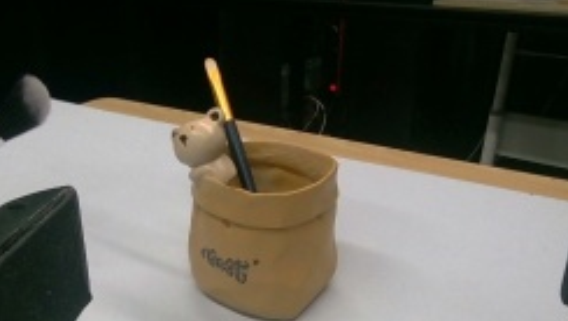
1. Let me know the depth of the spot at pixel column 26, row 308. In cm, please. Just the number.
7.1
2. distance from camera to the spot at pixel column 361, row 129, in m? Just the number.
1.862
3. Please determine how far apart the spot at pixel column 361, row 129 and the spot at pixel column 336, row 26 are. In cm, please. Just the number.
45.3
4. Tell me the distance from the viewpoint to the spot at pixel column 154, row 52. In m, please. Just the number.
1.588
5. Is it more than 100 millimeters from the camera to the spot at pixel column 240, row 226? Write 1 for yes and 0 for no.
1
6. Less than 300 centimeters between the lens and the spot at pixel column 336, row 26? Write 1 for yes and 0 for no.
1
